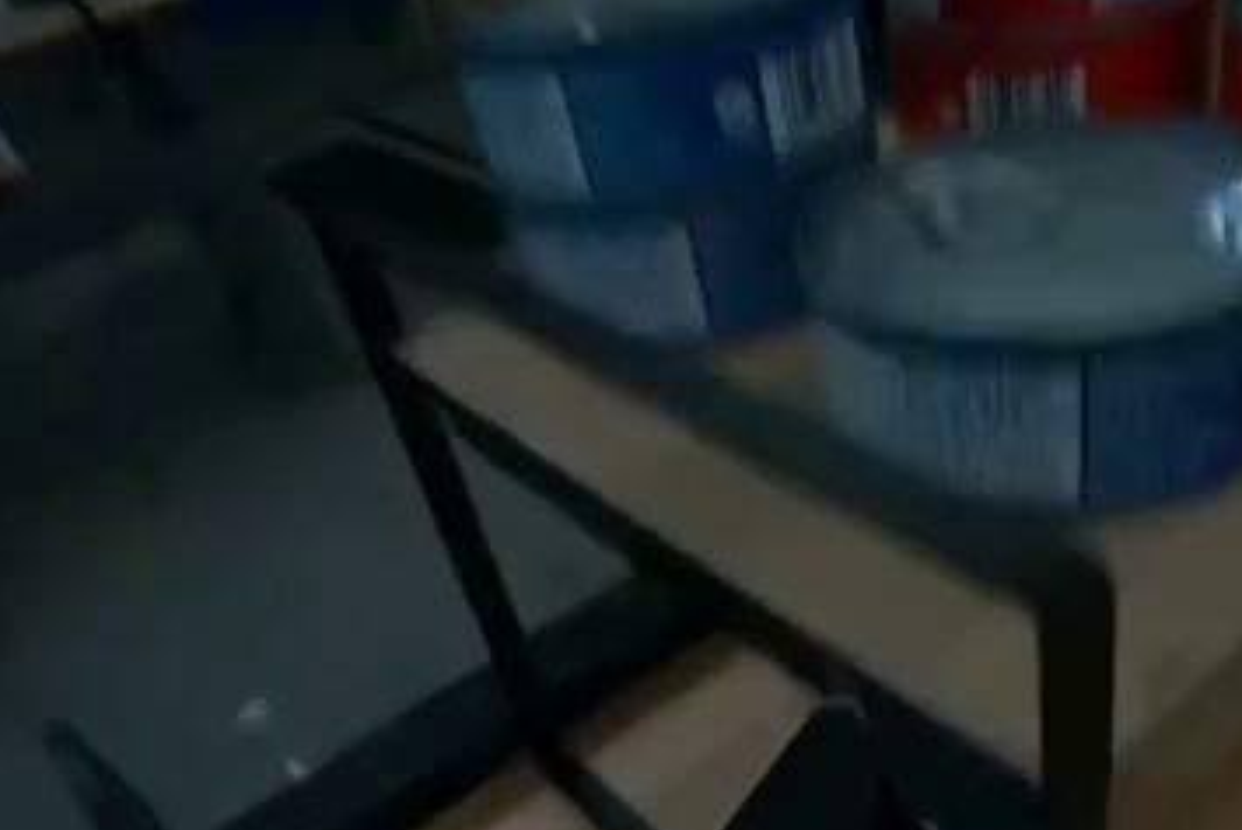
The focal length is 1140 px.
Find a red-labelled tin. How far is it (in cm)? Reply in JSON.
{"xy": [984, 78], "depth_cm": 27.3}
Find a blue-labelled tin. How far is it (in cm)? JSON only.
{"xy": [1068, 281], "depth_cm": 16.7}
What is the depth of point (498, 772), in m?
0.357
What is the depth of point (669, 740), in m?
0.357
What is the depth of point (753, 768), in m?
0.342
